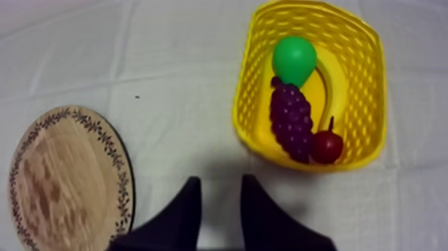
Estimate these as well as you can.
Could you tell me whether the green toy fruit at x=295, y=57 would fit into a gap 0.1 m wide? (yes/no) yes
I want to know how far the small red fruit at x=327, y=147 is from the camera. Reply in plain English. It's roughly 0.302 m from the lens.
